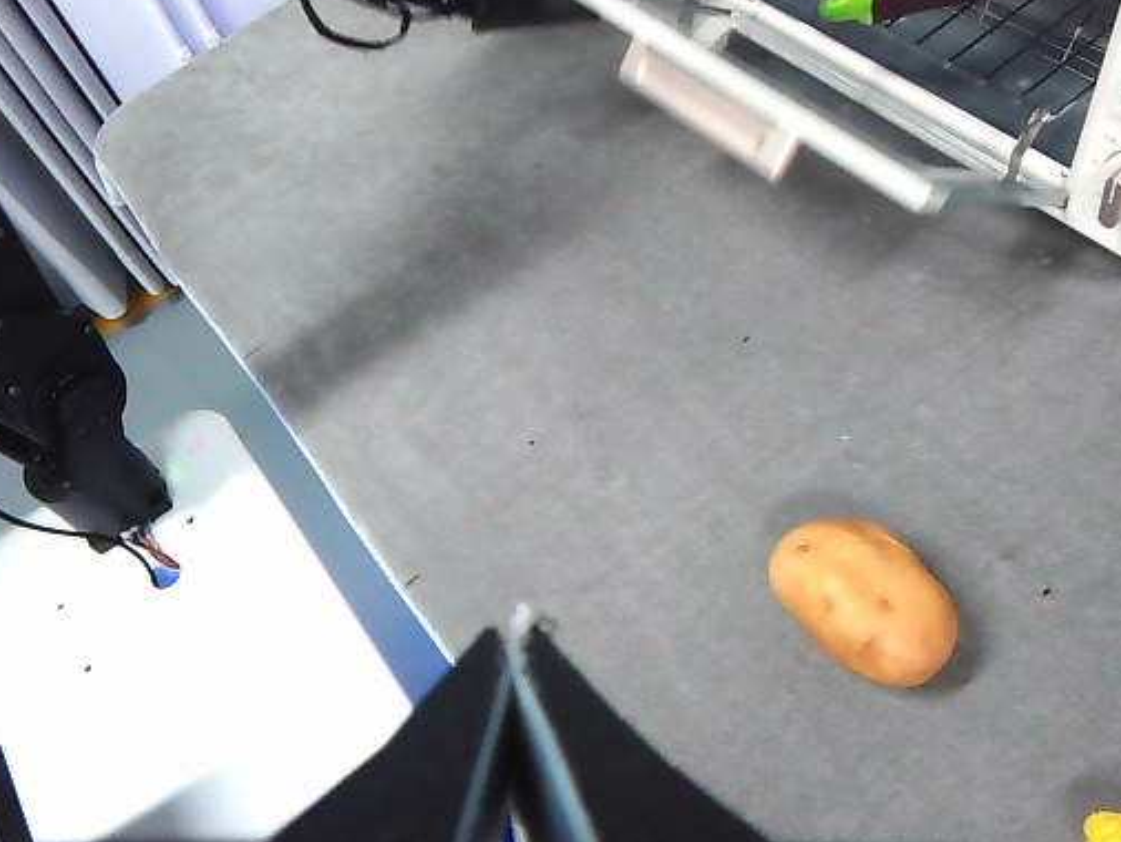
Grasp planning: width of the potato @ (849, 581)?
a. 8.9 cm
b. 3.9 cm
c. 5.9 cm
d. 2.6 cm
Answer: c
